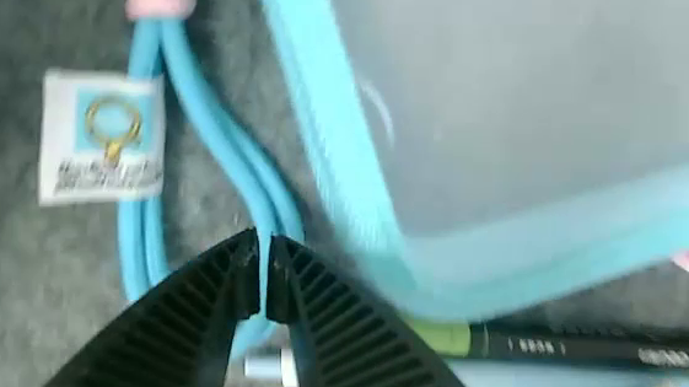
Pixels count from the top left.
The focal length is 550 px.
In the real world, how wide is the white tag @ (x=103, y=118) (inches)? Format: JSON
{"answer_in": 1.2}
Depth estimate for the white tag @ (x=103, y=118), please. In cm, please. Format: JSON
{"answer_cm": 13.6}
